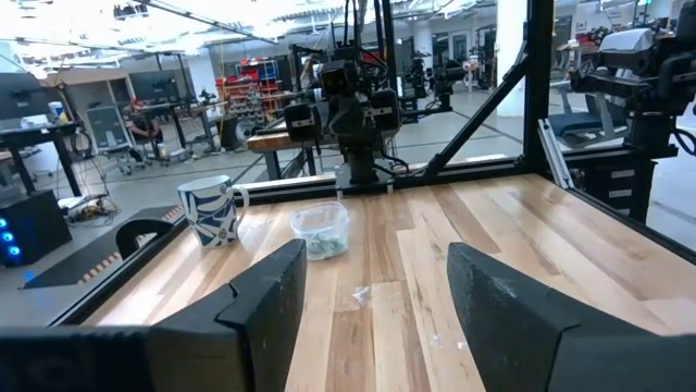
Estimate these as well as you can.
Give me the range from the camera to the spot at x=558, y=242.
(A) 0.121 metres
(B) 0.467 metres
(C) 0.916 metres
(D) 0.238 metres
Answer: (B) 0.467 metres
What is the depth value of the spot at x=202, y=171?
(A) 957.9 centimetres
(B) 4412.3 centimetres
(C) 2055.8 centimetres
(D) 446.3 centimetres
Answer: (D) 446.3 centimetres
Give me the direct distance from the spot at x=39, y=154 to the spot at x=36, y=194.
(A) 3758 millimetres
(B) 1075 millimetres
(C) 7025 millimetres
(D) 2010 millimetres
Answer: (B) 1075 millimetres
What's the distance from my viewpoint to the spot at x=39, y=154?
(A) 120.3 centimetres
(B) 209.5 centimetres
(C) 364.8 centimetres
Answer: (C) 364.8 centimetres
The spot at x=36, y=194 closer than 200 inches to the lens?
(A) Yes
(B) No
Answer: (A) Yes
